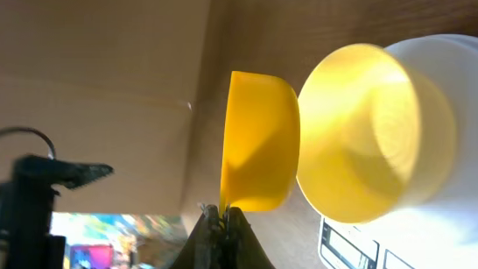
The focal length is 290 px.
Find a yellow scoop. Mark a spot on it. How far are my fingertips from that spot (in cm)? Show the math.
Where the fingertips would meet: at (226, 220), depth: about 9.5 cm
Yellow scoop: at (261, 134), depth: about 11.5 cm
Forward = object depth - fingertip depth = 11.5 - 9.5 = 2.0 cm
Right of the fingertips: about 1.4 cm
Down from the fingertips: about -2.7 cm
Distance = sqrt(forward^2 + right^2 + down^2) = sqrt(2.0^2 + 1.4^2 + (-2.7)^2) = 3.6 cm
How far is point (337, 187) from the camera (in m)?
0.224
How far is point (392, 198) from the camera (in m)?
0.193
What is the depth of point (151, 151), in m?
0.950
